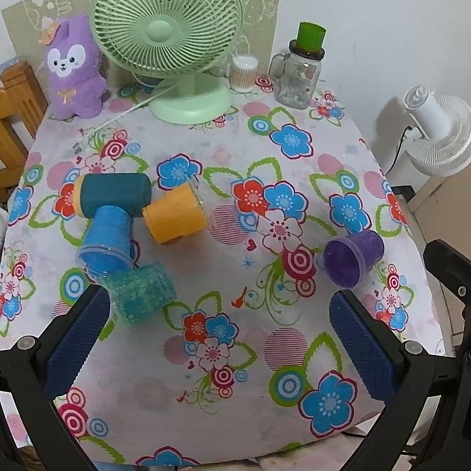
Reading this photo right to left, which comes first, the purple plush rabbit at pixel (73, 70) or the green desk fan at pixel (168, 36)?
the green desk fan
Listing the worktop at pixel (345, 152) and the purple plush rabbit at pixel (73, 70) by position from left to right, someone accidentally reversed the order. Which ended up last, the worktop at pixel (345, 152) or the purple plush rabbit at pixel (73, 70)?
the purple plush rabbit
If the cups at pixel (174, 215) is towed to the right on screen, is it being pulled toward the worktop at pixel (345, 152)?
yes
Using the usual image convention with the origin at the top-left corner, which has a smaller row index: the cups at pixel (174, 215) or the green desk fan at pixel (168, 36)?
the green desk fan
